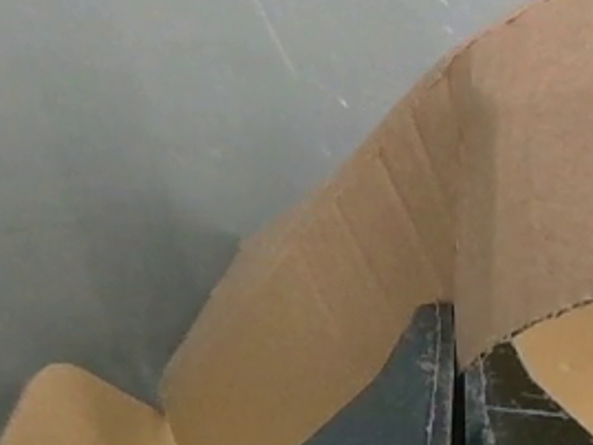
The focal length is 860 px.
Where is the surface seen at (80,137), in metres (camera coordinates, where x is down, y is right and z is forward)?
(-0.024, -0.059, 0.256)

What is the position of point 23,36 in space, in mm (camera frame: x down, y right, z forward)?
(-52, -75, 258)

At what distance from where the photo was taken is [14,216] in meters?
0.237

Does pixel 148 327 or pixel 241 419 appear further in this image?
pixel 148 327

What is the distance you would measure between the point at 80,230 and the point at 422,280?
0.409ft

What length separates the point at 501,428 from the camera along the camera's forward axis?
0.089 m

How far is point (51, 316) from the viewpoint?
233 millimetres

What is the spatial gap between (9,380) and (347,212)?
102mm

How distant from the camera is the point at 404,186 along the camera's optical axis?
154 millimetres

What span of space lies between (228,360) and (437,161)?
80 millimetres

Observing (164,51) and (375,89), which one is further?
(375,89)

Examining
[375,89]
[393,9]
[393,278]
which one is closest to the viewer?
[393,278]

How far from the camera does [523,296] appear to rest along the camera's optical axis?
108mm

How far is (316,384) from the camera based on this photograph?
0.175 m

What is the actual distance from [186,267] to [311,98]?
89 millimetres

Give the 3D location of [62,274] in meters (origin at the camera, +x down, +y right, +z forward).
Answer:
(0.013, -0.060, 0.239)

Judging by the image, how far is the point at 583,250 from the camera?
0.103 metres

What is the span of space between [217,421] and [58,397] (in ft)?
0.140

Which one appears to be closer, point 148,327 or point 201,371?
point 201,371

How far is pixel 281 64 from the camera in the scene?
1.029ft

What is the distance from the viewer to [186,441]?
22.1cm

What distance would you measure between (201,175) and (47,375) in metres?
0.080

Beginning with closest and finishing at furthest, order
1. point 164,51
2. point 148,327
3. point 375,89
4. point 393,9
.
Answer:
point 148,327 < point 164,51 < point 375,89 < point 393,9
